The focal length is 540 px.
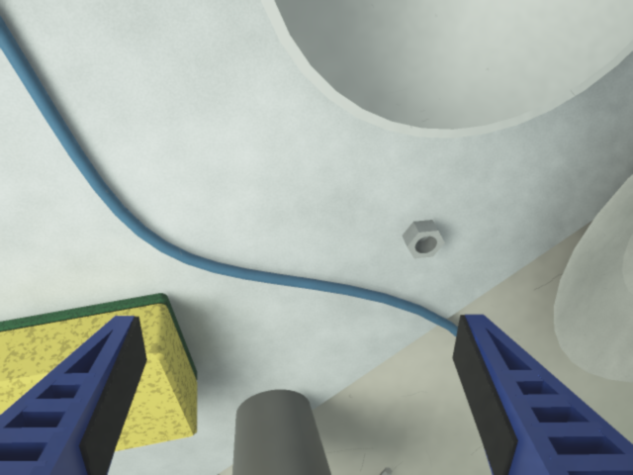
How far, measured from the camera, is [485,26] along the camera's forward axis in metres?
0.180

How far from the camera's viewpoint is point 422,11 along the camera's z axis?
0.593 ft

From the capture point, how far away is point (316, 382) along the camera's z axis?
1.050 ft

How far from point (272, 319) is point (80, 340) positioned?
0.299ft

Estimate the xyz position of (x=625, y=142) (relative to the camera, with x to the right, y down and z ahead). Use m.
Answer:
(0.139, -0.042, 0.242)

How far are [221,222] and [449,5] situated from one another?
0.404 feet

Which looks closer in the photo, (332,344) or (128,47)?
(128,47)

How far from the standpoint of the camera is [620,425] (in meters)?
0.430

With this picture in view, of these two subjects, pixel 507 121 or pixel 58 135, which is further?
pixel 58 135

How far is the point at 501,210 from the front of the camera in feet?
0.839

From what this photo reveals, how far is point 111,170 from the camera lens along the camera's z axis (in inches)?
8.20

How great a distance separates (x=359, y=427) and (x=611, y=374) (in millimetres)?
162

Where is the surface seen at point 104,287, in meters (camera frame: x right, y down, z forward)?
(-0.097, 0.023, 0.245)

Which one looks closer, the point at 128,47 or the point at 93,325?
the point at 128,47

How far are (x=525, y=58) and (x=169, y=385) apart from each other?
0.191 m

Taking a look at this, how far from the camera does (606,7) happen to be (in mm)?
162

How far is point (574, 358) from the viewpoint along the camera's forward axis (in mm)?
307
